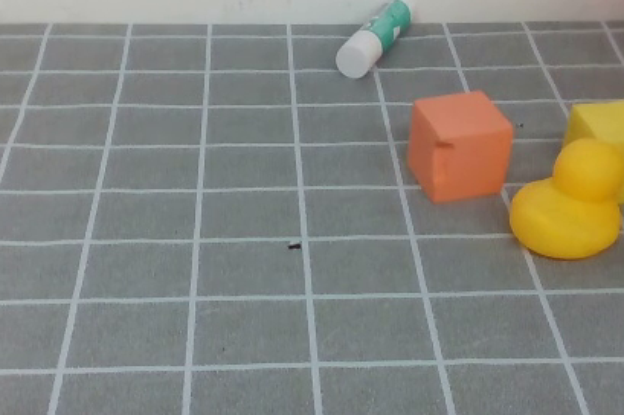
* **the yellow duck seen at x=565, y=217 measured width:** 4.2 cm
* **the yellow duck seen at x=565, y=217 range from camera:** 40.0 cm
